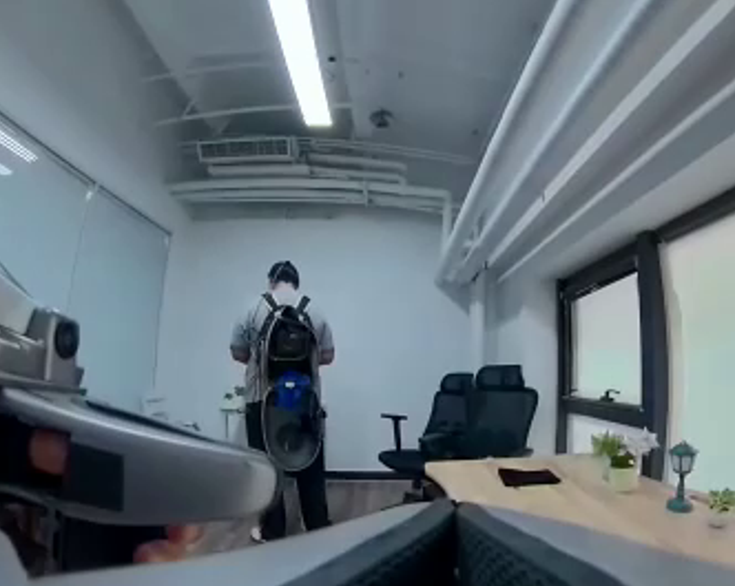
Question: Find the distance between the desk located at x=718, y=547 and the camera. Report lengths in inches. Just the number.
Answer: 11.8

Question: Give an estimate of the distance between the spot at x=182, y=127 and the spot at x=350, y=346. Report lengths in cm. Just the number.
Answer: 273.3

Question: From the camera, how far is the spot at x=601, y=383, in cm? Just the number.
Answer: 158.5

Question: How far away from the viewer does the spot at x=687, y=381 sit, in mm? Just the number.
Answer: 933

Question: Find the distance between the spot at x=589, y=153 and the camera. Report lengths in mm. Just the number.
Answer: 1144

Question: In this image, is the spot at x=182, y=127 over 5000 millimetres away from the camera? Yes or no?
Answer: no

